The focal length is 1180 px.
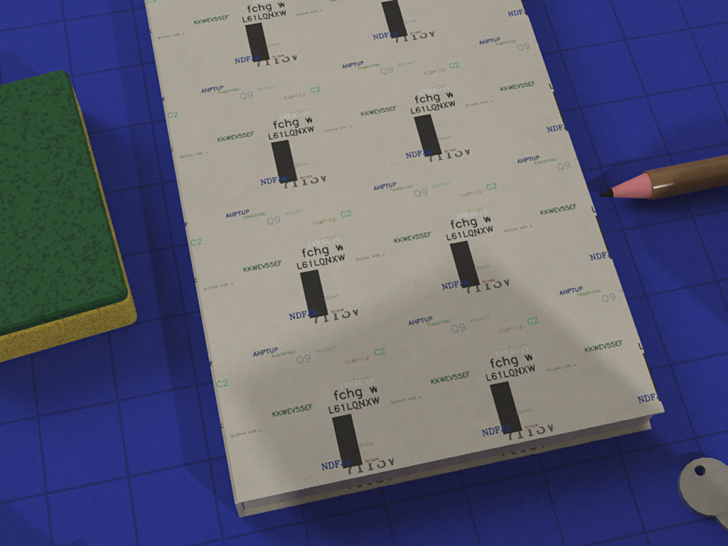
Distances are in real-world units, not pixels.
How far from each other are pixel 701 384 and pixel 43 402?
245 mm

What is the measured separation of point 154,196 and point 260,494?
136 millimetres

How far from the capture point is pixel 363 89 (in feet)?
1.551

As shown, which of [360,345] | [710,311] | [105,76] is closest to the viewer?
[360,345]

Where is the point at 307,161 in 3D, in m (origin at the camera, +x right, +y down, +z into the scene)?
(-0.022, -0.043, 0.458)

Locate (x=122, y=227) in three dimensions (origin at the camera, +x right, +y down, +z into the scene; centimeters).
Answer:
(-9.5, -1.8, 46.7)

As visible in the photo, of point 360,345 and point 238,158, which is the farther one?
point 238,158

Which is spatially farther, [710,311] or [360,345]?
[710,311]

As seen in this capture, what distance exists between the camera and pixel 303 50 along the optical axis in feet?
1.575

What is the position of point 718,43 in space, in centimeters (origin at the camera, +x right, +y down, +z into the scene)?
(15.3, -9.9, 51.0)

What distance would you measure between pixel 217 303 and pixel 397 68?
0.124 metres

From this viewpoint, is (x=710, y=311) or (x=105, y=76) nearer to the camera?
(x=710, y=311)

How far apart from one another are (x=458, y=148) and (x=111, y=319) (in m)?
0.148

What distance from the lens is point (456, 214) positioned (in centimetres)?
45.0

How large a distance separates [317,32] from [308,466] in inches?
7.17

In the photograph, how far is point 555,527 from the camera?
420 mm

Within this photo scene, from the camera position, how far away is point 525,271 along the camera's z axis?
0.440 m

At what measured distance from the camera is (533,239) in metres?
0.446

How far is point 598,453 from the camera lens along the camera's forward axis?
0.432 meters

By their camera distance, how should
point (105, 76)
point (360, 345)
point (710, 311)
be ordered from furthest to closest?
point (105, 76) → point (710, 311) → point (360, 345)

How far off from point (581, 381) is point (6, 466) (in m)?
0.209

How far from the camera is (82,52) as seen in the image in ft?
1.647

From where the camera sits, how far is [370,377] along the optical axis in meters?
0.421
